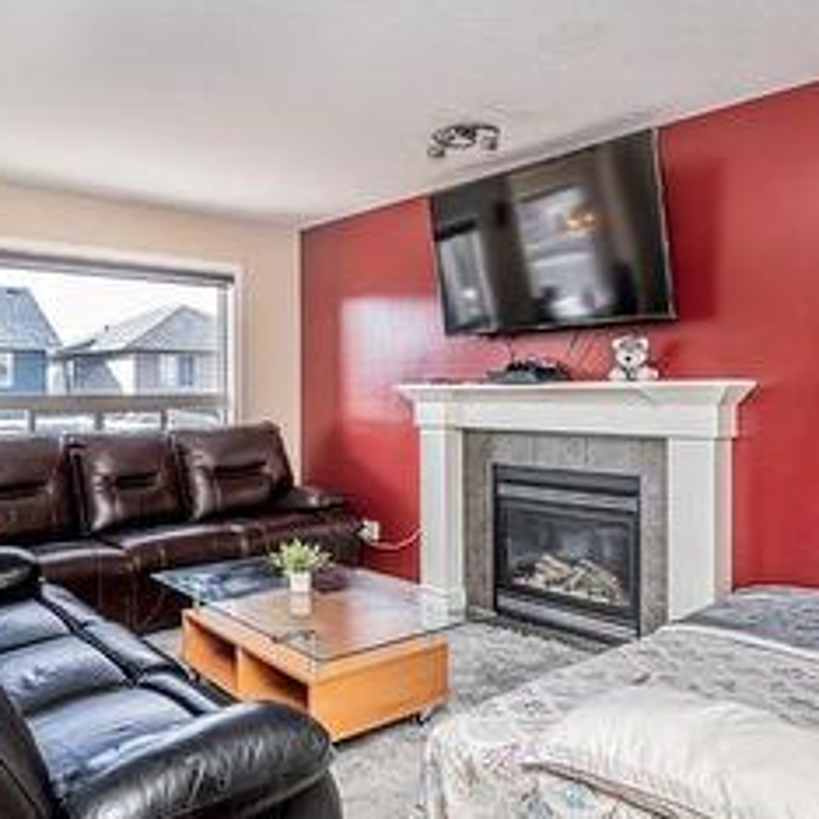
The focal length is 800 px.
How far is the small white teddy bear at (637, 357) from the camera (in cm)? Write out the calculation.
Opposite edges: (608, 374), (660, 374)
Real size ~ 23.2 cm
Size in the image = 660 - 608 = 52 px
Distance = focal length * real size / size in the image = 800 * 23.2 / 52 = 356.9 cm
